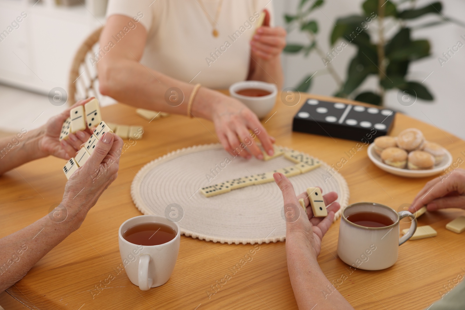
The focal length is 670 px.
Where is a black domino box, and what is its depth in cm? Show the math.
Location: (343, 120)
Opposite edges: (294, 116), (393, 123)
Apparent size = sqrt((393 - 294)**2 + (123 - 116)**2) = 99 px
Physical size ~ 20.9 cm
Depth = focal length * physical size / apparent size = 670 * 20.9 / 99 = 141.4 cm
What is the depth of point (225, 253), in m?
1.048
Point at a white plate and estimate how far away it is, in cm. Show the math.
Location: (408, 172)
Opposite edges: (370, 160), (447, 167)
Apparent size = sqrt((447 - 370)**2 + (167 - 160)**2) = 77 px
Physical size ~ 14.5 cm
Depth = focal length * physical size / apparent size = 670 * 14.5 / 77 = 126.2 cm
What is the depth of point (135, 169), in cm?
125.7
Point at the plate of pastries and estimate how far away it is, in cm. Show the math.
Location: (409, 154)
Opposite edges: (368, 148), (451, 161)
Apparent size = sqrt((451 - 368)**2 + (161 - 148)**2) = 84 px
Physical size ~ 16.0 cm
Depth = focal length * physical size / apparent size = 670 * 16.0 / 84 = 127.6 cm
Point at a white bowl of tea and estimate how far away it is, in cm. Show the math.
Location: (255, 96)
Opposite edges: (230, 86), (275, 102)
Apparent size = sqrt((275 - 230)**2 + (102 - 86)**2) = 48 px
Physical size ~ 10.5 cm
Depth = focal length * physical size / apparent size = 670 * 10.5 / 48 = 146.6 cm
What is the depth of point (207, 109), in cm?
138.0
